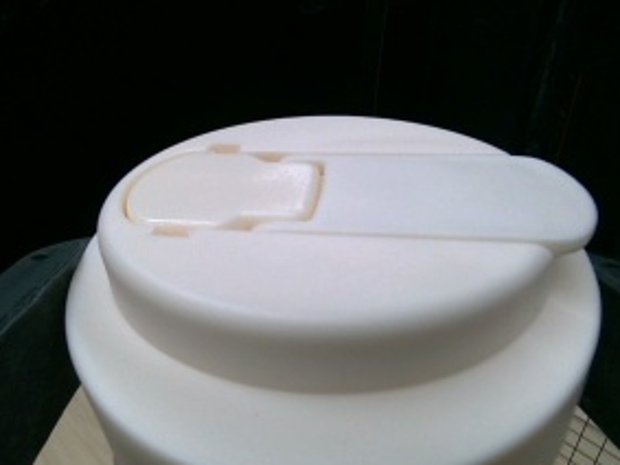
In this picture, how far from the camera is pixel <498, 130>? ~60.8 in
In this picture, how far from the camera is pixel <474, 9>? ~56.6 in
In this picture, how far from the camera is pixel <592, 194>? ~66.5 in
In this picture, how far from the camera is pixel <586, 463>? ~15.3 in
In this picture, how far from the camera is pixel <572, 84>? ~69.7 in
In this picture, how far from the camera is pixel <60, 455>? ~14.4 in
